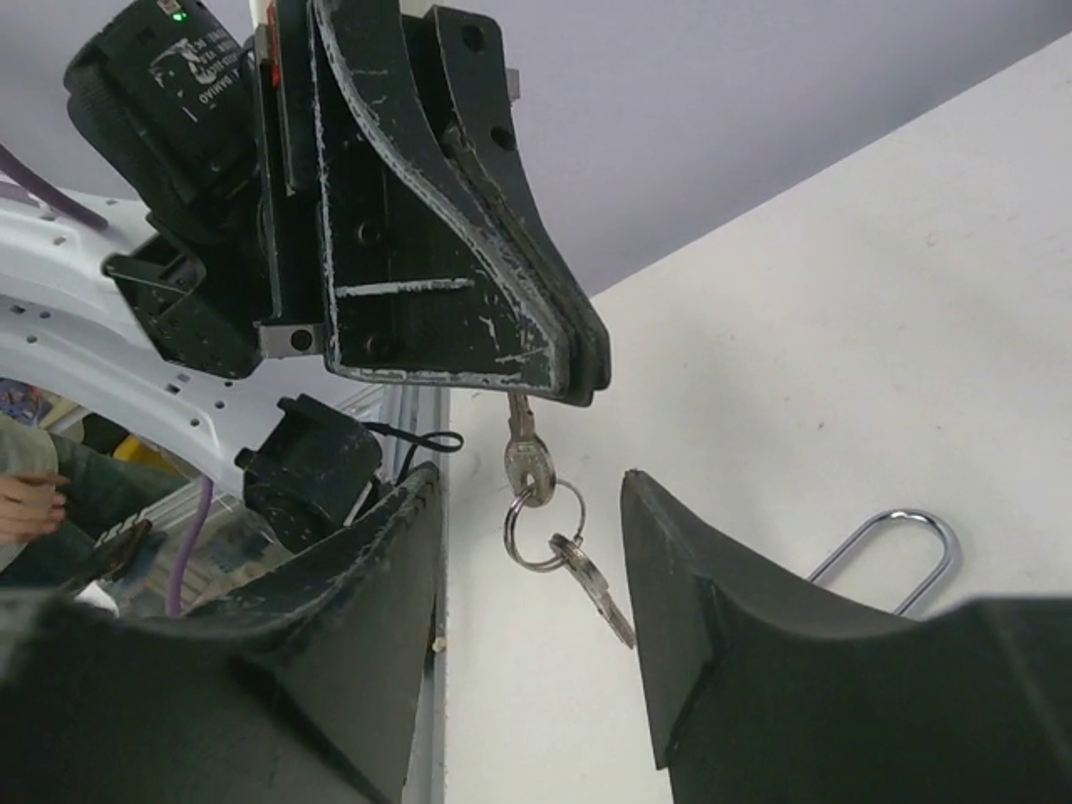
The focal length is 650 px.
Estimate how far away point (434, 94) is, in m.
0.175
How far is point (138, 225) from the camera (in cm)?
30.9
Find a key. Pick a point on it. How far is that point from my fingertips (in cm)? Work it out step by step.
Where the fingertips would meet: pixel (532, 484), depth ≈ 14.9 cm
Key: pixel (523, 449), depth ≈ 14.9 cm
Ahead = object depth − fingertip depth = 14.9 − 14.9 = 0.0 cm
Right of the fingertips ≈ -0.2 cm
Down from the fingertips ≈ -0.8 cm
Straight-line distance = √(ahead² + right² + down²) = √(0.0² + (-0.2)² + (-0.8)²) = 0.8 cm
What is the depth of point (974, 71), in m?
0.624
